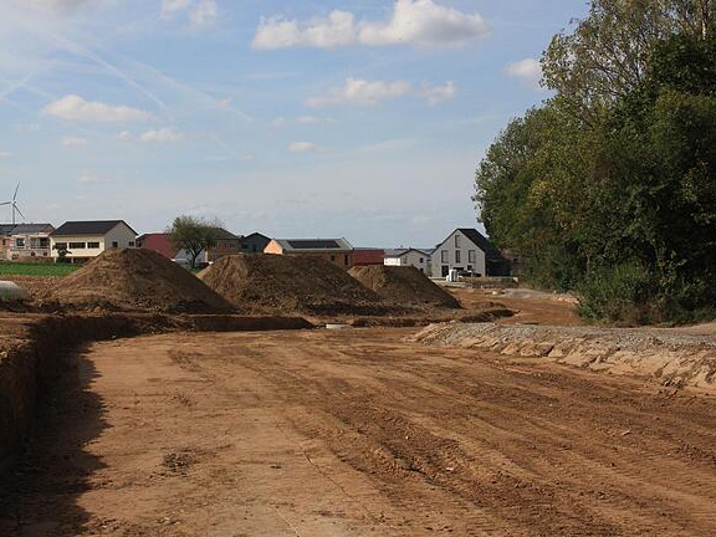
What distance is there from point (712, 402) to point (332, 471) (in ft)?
24.0

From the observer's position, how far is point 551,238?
5843 centimetres

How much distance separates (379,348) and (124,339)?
9.24m

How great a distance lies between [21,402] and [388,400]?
568 centimetres

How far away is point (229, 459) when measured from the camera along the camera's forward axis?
9990 millimetres

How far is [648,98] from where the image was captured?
103 ft

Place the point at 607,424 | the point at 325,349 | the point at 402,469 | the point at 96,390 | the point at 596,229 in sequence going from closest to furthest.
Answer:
the point at 402,469 < the point at 607,424 < the point at 96,390 < the point at 325,349 < the point at 596,229

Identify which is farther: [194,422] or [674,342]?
[674,342]

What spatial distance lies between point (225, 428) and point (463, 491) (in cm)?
454

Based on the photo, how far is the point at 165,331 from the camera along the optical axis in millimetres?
31365

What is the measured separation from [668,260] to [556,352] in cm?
1079

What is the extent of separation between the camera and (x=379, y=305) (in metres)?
43.0

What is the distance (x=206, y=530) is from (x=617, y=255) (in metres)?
25.3

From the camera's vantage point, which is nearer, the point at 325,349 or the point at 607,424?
the point at 607,424

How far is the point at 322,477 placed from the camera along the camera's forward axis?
9.02 meters

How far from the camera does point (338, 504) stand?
316 inches

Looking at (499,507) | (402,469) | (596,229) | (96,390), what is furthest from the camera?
(596,229)

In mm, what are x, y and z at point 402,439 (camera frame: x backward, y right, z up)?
(-10871, 555, -2164)

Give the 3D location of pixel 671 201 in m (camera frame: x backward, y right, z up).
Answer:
(-27.83, 9.99, 2.12)

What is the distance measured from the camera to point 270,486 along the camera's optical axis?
28.6 ft

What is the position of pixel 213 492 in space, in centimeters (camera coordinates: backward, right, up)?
(-846, -144, -224)

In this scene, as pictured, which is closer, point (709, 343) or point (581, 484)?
point (581, 484)

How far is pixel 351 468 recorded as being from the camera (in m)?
9.43
